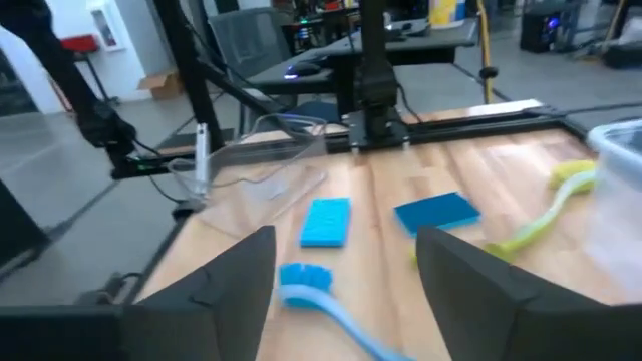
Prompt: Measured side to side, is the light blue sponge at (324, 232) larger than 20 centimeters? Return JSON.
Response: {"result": false}

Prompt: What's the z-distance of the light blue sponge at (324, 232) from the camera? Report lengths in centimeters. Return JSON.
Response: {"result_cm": 46.9}

